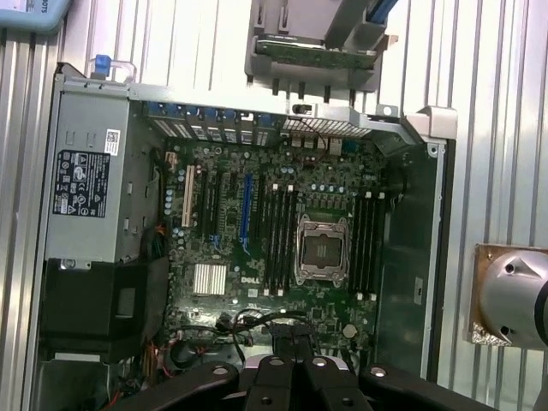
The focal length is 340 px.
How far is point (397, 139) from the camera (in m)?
0.392
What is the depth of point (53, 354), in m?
0.335
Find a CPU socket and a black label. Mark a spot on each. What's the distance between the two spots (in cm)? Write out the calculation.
CPU socket: at (322, 241), depth ≈ 49.3 cm
Black label: at (82, 170), depth ≈ 33.0 cm
Gap across the image ≈ 27.3 cm
Depth gap = 49.3 - 33.0 = 16.3 cm
Distance = √(gap across the image² + depth gap²) = √(27.3² + 16.3²) = 31.8 cm
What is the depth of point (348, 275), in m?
0.497
